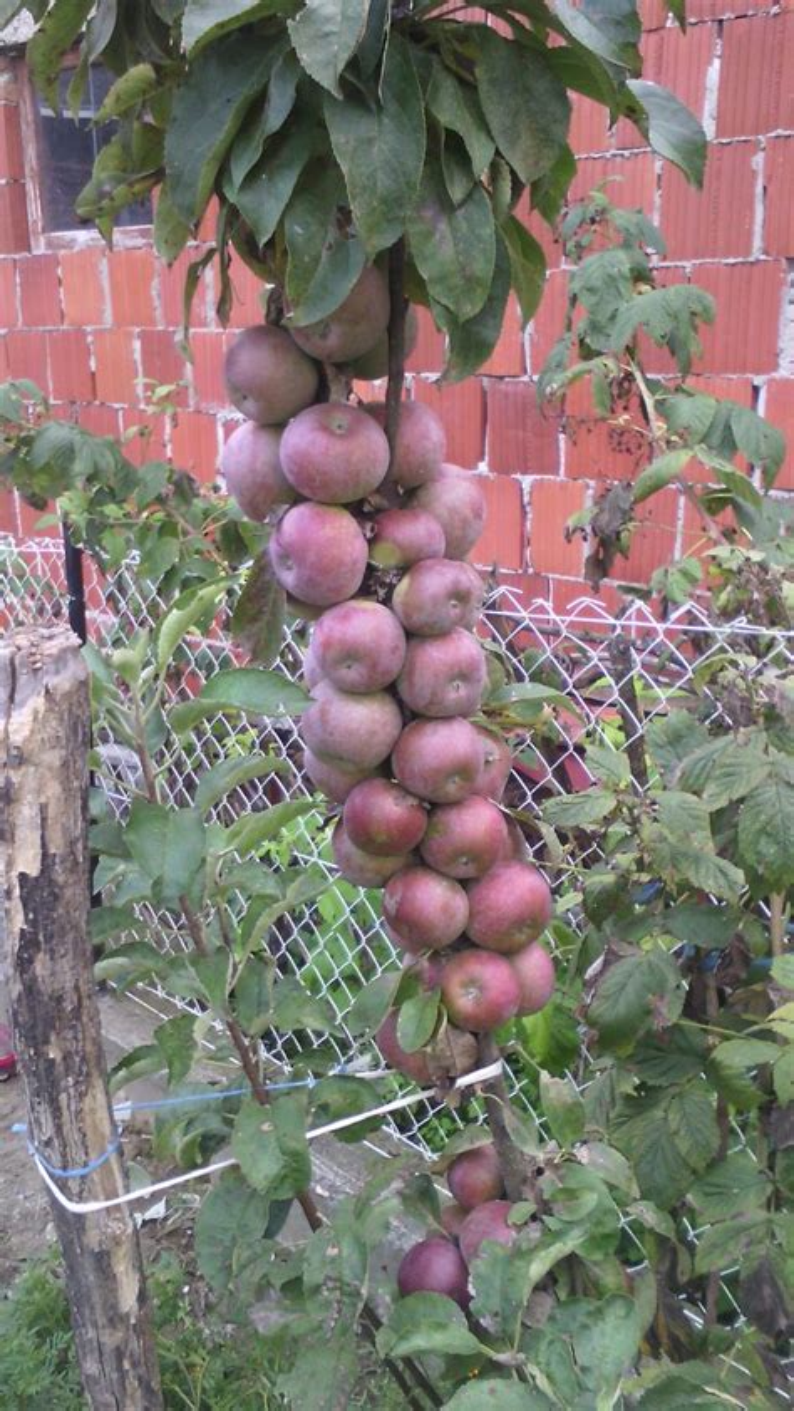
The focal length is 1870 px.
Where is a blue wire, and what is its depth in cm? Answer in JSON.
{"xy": [163, 1105], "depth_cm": 144.2}
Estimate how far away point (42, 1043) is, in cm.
131.0
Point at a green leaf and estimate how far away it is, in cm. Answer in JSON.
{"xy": [382, 146], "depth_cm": 104.7}
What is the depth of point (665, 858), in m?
1.31
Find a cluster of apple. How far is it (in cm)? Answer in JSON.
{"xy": [397, 686], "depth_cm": 115.4}
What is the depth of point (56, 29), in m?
1.16
